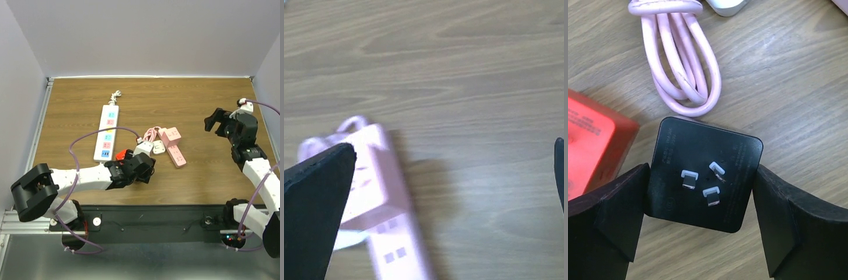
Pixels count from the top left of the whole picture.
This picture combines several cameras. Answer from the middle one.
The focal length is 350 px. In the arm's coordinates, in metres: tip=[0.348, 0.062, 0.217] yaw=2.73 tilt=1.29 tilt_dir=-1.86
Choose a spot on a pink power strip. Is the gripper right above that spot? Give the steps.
Pink power strip: pixel (393, 250)
Going straight down, the gripper lands at: (541, 198)
Error right in the image ≈ -0.136 m
Error up in the image ≈ -0.043 m
Image right, in the arm's axes = (cos(yaw), sin(yaw)) = (cos(2.73), sin(2.73)) = (-0.916, 0.400)
Image up, in the arm's axes = (-sin(yaw), cos(yaw)) = (-0.400, -0.916)
Move = error right × image right + error up × image up = -0.136 × (-0.916, 0.400) + (-0.043) × (-0.400, -0.916) = (0.142, -0.015) m
Goal = tip + move = (0.348, 0.062) + (0.142, -0.015) = (0.490, 0.047) m
Distance to move = √(0.142² + (-0.015)²) = 0.143 m
Lined up (within 0.02 m)? 0.143 ≥ 0.02, so no
